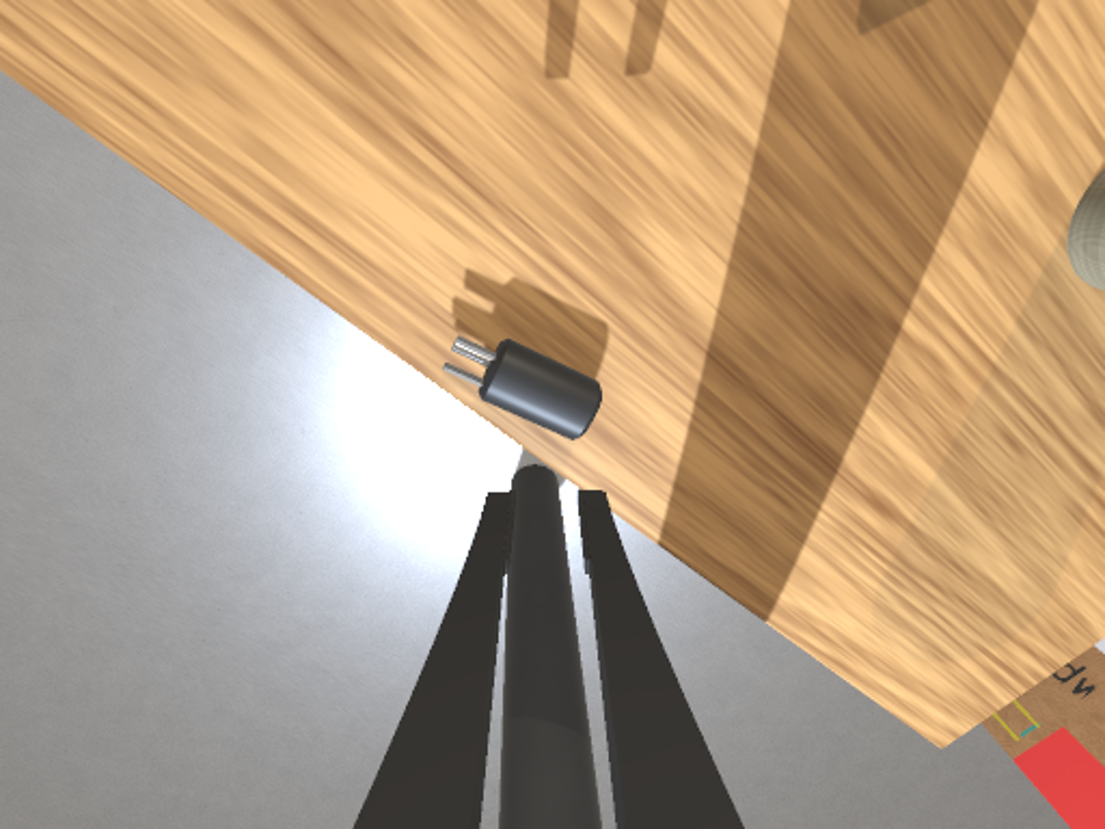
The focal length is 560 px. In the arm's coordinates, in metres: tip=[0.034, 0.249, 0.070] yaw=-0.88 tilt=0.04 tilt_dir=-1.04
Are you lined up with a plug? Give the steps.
Plug: at (531, 387)
Spot straight below the gripper: (538, 405)
Error right in the image ≈ -0.002 m
Error up in the image ≈ 0.008 m
Image right, in the arm's axes = (cos(yaw), sin(yaw)) = (cos(-0.88), sin(-0.88)) = (0.637, -0.771)
Image up, in the arm's axes = (-sin(yaw), cos(yaw)) = (0.771, 0.637)
Move = error right * image right + error up * image up = -0.002 * (0.637, -0.771) + 0.008 * (0.771, 0.637) = (0.005, 0.007) m
New position = tip + move = (0.034, 0.249) + (0.005, 0.007) = (0.039, 0.256) m
Distance to move = sqrt(0.005^2 + 0.007^2) = 0.009 m
Lined up (within 0.02 m)? 0.009 < 0.02, so yes
